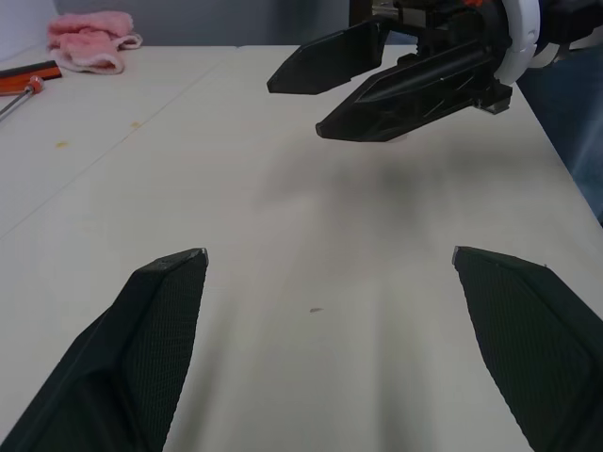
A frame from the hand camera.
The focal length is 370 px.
Depth comparison between the point at [559, 343] and the point at [381, 77]: which is farther?
the point at [381, 77]
Please give distance of the point at [559, 343] from the point at [404, 387].
11.0 centimetres
Answer this for the image: the point at [497, 273] closer to the camera than the point at [302, 406]? (yes/no)
yes
The point at [223, 352] — depth?
17.7 centimetres
Give an estimate of the distance between the point at [223, 352] and the point at [371, 300].
8.0 centimetres
Estimate the real-world distance between the point at [302, 406] and the point at [381, 77].
14.0 centimetres
Find the distance between the point at [404, 387] and the camera.
16.2 centimetres
